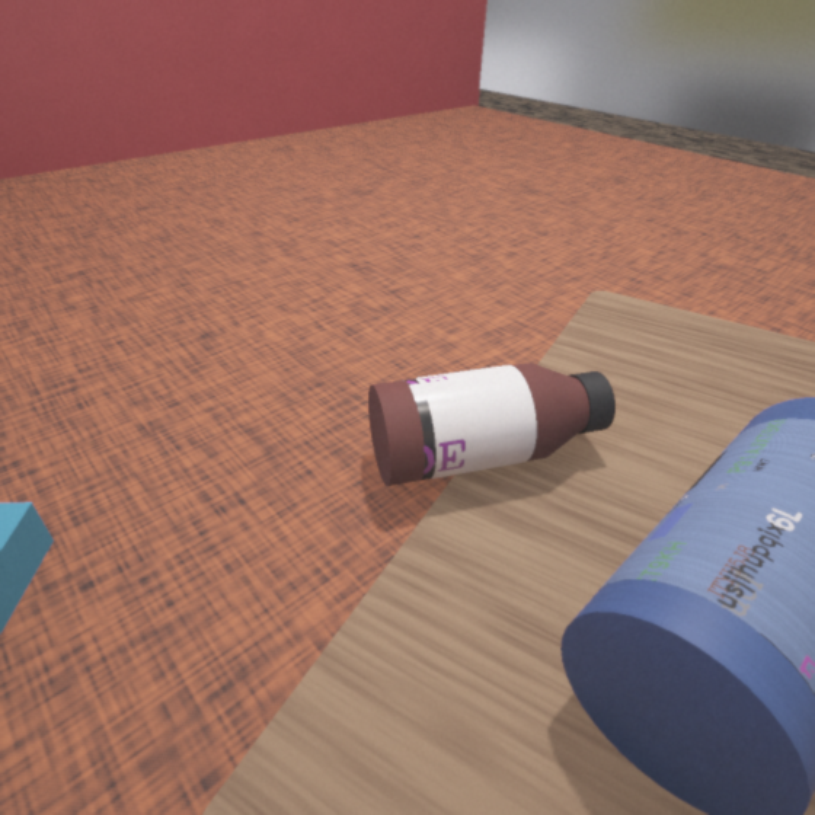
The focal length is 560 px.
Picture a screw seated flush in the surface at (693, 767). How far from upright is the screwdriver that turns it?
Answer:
90°
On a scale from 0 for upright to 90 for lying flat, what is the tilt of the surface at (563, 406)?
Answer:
36°
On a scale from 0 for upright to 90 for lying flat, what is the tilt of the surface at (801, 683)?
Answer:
57°
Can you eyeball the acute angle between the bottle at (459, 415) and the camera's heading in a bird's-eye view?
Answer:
74°
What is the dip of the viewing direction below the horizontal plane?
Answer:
38°
